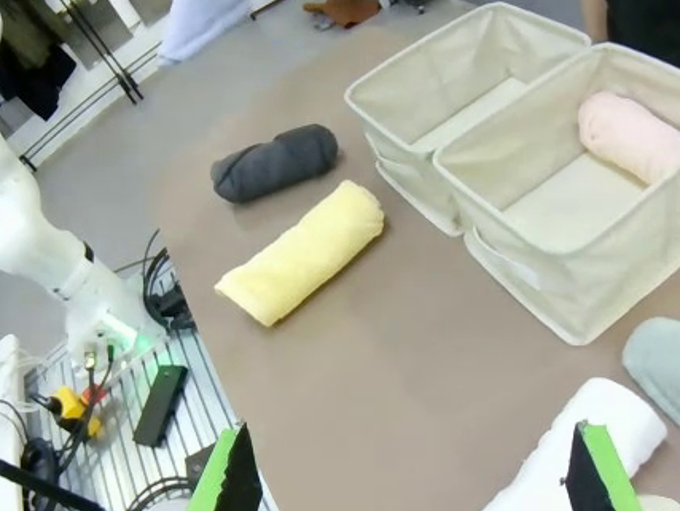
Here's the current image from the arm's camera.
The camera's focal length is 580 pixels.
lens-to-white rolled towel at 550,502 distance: 16 inches.
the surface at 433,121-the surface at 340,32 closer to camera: The surface at 433,121.
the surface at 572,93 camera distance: 25 inches.
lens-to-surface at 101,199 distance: 128 inches.
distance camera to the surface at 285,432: 25 inches.
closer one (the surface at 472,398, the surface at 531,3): The surface at 472,398.
